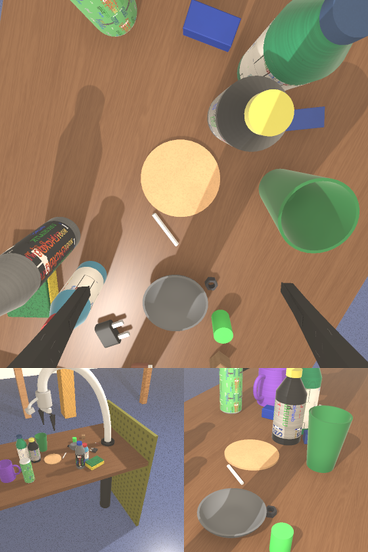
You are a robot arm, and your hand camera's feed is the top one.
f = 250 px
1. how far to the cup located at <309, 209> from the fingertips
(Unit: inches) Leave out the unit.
8.7
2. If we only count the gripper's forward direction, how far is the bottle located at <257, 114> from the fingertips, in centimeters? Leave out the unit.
5.8
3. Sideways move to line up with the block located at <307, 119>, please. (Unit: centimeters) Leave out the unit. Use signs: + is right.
14.3
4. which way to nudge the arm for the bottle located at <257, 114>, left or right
right
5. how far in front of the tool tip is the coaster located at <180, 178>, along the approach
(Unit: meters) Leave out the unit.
0.203
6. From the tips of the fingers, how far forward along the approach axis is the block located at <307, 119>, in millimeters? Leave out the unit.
182
